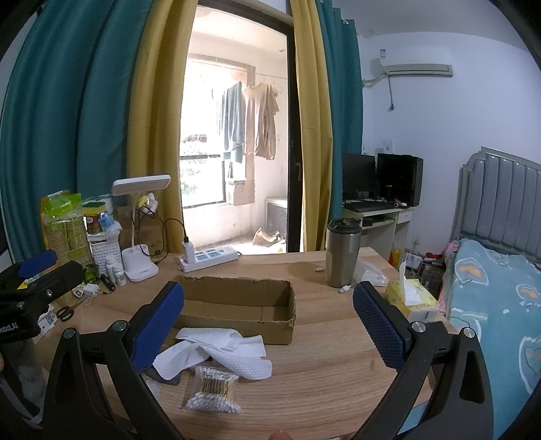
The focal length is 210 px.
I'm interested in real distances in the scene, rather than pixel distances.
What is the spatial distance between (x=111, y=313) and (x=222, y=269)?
351 mm

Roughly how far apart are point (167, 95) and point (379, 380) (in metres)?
0.987

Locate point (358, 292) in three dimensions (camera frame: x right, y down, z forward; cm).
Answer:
(4.9, 3.9, 10.1)

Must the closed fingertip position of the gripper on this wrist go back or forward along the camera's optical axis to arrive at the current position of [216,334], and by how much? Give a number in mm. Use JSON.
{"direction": "forward", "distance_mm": 160}

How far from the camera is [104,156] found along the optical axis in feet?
1.949

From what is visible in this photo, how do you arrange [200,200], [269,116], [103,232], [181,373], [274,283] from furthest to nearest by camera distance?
[200,200] → [269,116] → [103,232] → [274,283] → [181,373]

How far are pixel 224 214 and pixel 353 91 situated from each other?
6.818 ft

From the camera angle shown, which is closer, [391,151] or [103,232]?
[103,232]

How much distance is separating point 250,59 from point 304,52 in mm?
1118

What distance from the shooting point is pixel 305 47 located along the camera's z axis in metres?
0.902

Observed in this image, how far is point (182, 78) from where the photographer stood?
61.5 cm

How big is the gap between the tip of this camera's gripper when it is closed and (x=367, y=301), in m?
0.062

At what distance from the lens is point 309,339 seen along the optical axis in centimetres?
33.8

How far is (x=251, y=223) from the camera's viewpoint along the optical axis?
2.931 m

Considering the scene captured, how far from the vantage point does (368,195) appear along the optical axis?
177.5 cm

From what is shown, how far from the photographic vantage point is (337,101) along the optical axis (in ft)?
3.673

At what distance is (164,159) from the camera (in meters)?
0.684

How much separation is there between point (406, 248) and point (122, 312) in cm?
232.0

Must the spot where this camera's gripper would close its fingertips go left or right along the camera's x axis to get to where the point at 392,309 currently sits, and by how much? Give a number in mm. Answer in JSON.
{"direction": "right", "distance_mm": 55}

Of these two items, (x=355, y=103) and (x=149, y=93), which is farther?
(x=355, y=103)

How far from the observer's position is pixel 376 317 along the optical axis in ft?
0.259

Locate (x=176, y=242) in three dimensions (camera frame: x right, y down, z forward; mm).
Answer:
(-362, 86, 773)

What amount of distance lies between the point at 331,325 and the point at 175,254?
1.866 feet

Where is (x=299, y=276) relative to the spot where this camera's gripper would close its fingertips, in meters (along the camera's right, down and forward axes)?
(0.086, 0.117, 0.434)

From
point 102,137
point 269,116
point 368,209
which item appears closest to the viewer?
point 102,137

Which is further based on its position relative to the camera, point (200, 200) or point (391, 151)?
point (200, 200)

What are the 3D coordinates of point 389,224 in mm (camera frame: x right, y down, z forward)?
(989, 25, 1497)
